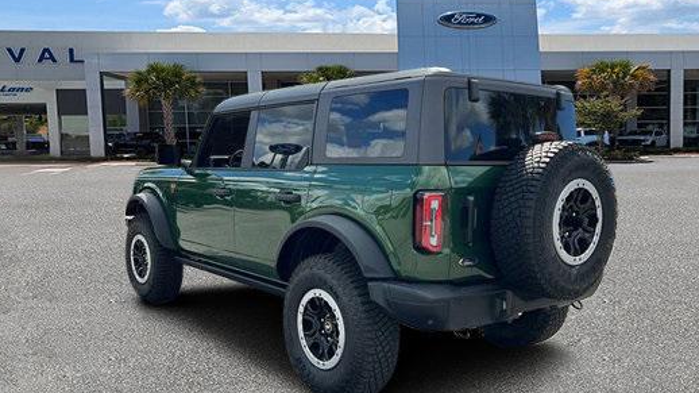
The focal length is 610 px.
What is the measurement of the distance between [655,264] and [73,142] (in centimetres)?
4339

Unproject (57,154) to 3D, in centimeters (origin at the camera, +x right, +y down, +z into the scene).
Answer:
(-1907, -274, 3975)

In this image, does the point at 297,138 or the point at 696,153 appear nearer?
the point at 297,138

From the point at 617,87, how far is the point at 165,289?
107ft

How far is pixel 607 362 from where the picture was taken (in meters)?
4.22

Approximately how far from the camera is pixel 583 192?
3531 millimetres

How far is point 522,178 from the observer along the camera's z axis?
3328 millimetres

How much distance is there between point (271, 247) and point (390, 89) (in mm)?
1426

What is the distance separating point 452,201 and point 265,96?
201cm

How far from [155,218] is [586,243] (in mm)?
3811

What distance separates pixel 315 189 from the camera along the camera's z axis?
12.6 feet

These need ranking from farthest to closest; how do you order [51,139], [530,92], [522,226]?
[51,139], [530,92], [522,226]

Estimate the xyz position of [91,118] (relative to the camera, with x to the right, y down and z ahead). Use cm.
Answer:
(-1457, -442, 3426)

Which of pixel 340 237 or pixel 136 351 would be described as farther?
pixel 136 351

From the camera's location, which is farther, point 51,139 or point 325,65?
point 51,139

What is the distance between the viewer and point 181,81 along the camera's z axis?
32.4m

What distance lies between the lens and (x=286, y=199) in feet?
13.2

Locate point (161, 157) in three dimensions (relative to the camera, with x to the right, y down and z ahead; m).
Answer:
(-1.66, -0.35, 5.37)

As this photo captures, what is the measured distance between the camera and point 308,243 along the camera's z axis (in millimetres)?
4109

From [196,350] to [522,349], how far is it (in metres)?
2.45

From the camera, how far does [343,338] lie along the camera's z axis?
357cm

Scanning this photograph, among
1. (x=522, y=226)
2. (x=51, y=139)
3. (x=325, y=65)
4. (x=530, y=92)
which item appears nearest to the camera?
(x=522, y=226)

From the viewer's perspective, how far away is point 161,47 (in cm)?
4052
